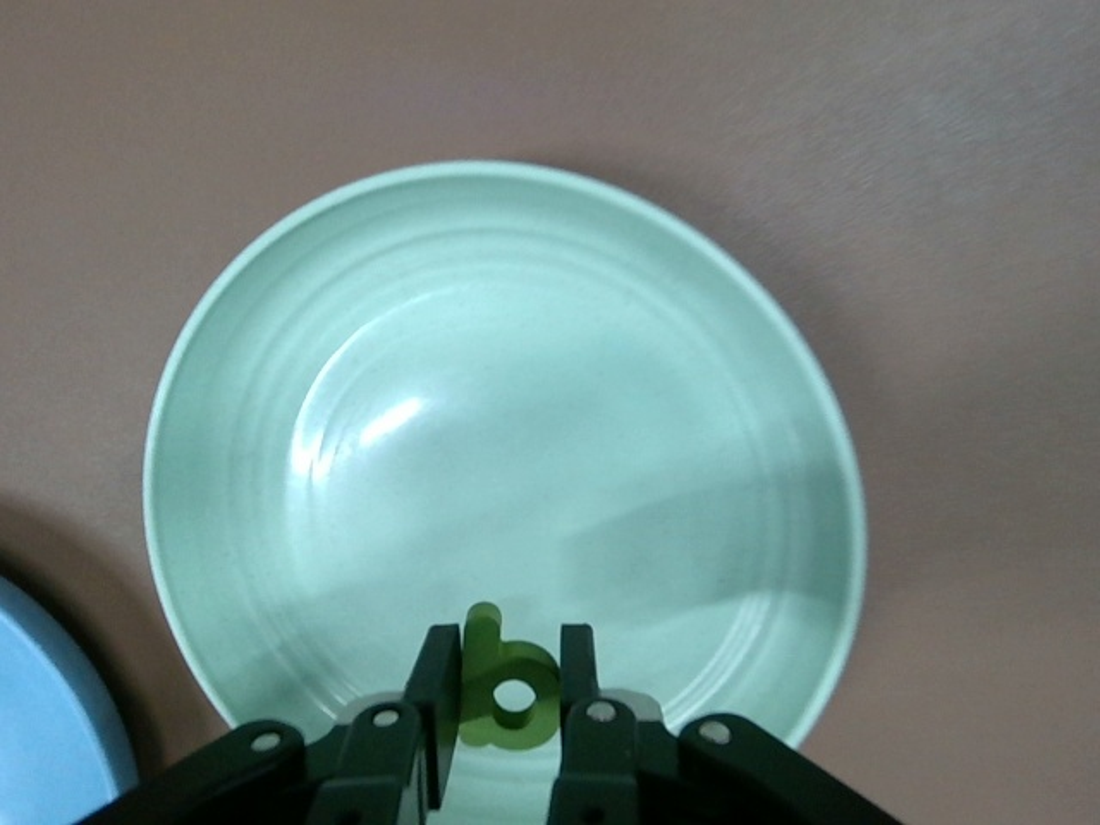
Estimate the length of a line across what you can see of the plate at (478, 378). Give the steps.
True size ≈ 19.0 cm
Opposite edges: (147, 445), (853, 455)
Apparent size = sqrt((853 - 147)^2 + (455 - 445)^2) = 706 px
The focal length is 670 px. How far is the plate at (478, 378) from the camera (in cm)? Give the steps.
Distance = focal length * true size / apparent size = 670 * 19.0 / 706 = 18.0 cm
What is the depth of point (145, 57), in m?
0.199
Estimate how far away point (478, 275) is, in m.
0.186
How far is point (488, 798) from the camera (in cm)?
20.7
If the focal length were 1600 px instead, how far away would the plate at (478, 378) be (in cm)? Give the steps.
Distance = focal length * true size / apparent size = 1600 * 19.0 / 706 = 43.1 cm
